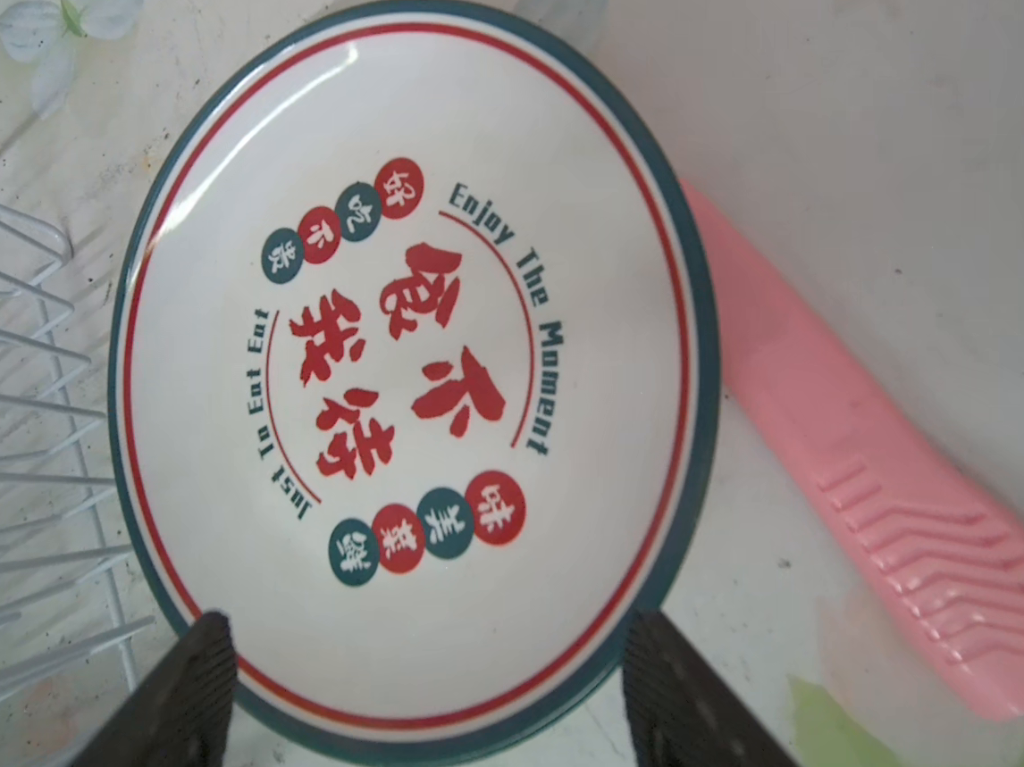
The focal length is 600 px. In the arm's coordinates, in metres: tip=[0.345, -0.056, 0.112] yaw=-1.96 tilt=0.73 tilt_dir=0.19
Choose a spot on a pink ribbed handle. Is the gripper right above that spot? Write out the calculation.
Pink ribbed handle: pixel (978, 592)
Where the gripper would land: (545, 536)
Offset right in the picture ≈ 0.094 m
Offset up in the picture ≈ -0.005 m
Picture right, in the arm's axes = (cos(yaw), sin(yaw)) = (cos(-1.96), sin(-1.96)) = (-0.379, -0.925)
Picture up, in the arm's axes = (-sin(yaw), cos(yaw)) = (0.925, -0.379)
Move = offset right × picture right + offset up × picture up = 0.094 × (-0.379, -0.925) + (-0.005) × (0.925, -0.379) = (-0.040, -0.085) m
Goal = tip + move = (0.345, -0.056) + (-0.040, -0.085) = (0.305, -0.141) m
Length of the move = √((-0.040)² + (-0.085)²) = 0.094 m
Lined up (within 0.02 m)? 0.094 ≥ 0.02, so no
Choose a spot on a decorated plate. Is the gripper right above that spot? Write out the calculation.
Decorated plate: pixel (413, 398)
Where the gripper would land: (545, 536)
Offset right in the picture ≈ -0.043 m
Offset up in the picture ≈ 0.034 m
Picture right, in the arm's axes = (cos(yaw), sin(yaw)) = (cos(-1.96), sin(-1.96)) = (-0.379, -0.925)
Picture up, in the arm's axes = (-sin(yaw), cos(yaw)) = (0.925, -0.379)
Move = offset right × picture right + offset up × picture up = -0.043 × (-0.379, -0.925) + 0.034 × (0.925, -0.379) = (0.048, 0.027) m
Goal = tip + move = (0.345, -0.056) + (0.048, 0.027) = (0.393, -0.029) m
Length of the move = √(0.048² + 0.027²) = 0.055 m
Lined up (within 0.02 m)? 0.055 ≥ 0.02, so no
